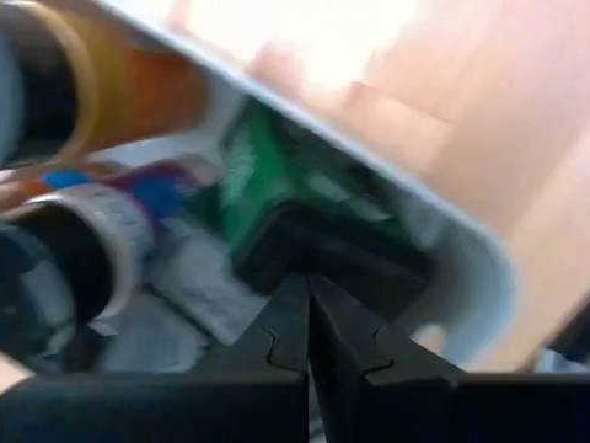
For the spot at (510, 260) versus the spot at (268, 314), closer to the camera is the spot at (268, 314).
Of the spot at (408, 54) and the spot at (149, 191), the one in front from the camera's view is the spot at (149, 191).
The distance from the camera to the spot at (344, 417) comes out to 6.8 centimetres.
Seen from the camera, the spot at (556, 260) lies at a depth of 18.4 centimetres.
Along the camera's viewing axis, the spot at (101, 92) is 11.6 centimetres out.
